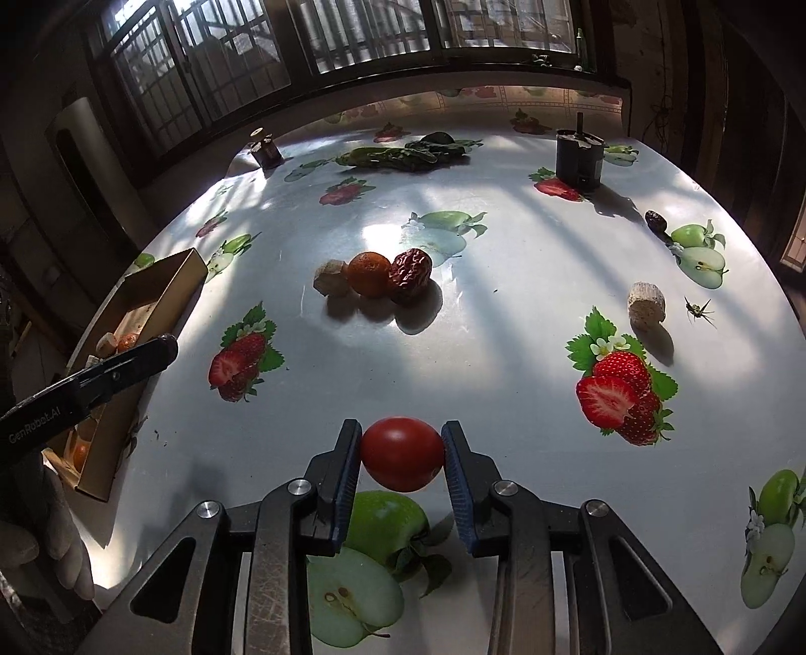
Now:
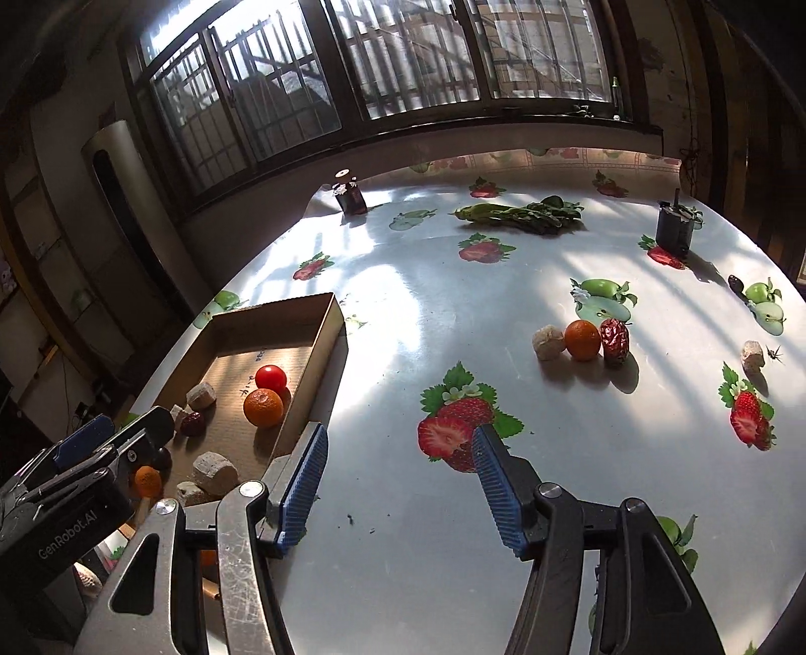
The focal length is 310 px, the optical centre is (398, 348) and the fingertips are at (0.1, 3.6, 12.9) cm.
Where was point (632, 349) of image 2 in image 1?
[443, 285]
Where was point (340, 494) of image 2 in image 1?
[156, 414]
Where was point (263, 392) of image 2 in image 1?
[130, 336]
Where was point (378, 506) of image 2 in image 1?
[172, 424]
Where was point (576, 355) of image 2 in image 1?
[359, 290]
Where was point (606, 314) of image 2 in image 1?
[431, 246]
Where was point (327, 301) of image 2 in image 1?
[185, 256]
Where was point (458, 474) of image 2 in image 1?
[222, 401]
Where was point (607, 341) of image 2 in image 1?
[391, 273]
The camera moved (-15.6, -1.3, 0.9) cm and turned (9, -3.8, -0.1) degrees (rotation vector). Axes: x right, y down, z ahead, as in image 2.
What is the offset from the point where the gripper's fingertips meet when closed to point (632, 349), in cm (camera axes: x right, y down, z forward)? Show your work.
Same point in image 1: (443, 285)
Lens distortion: too large to triangulate
Depth ≈ 21.5 cm
Right of the camera ≈ 20.5 cm
Down from the camera ≈ 0.1 cm
From the fingertips = (right, down, depth) - fingertips = (20.5, 0.1, 21.5) - (0.1, 3.6, 12.9) = (20.4, -3.5, 8.6) cm
If I closed now, would that point be between the fingertips? no
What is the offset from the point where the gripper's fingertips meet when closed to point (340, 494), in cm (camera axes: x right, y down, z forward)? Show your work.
Same point in image 1: (156, 414)
Lens distortion: too large to triangulate
Depth ≈ 19.9 cm
Right of the camera ≈ -4.1 cm
Down from the camera ≈ 10.4 cm
From the fingertips = (right, down, depth) - fingertips = (-4.1, 10.4, 19.9) - (0.1, 3.6, 12.9) = (-4.2, 6.8, 7.0) cm
If I closed now, would that point be between the fingertips? no
